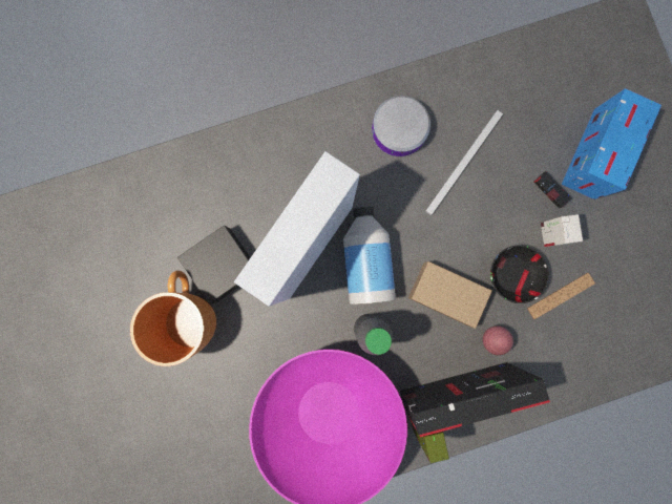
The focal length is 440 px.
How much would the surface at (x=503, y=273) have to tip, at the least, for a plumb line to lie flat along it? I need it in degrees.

90

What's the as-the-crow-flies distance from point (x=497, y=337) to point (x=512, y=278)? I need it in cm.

10.0

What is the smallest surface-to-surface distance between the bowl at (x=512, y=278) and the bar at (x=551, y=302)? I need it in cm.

1.9

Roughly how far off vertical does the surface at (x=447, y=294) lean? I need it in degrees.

90

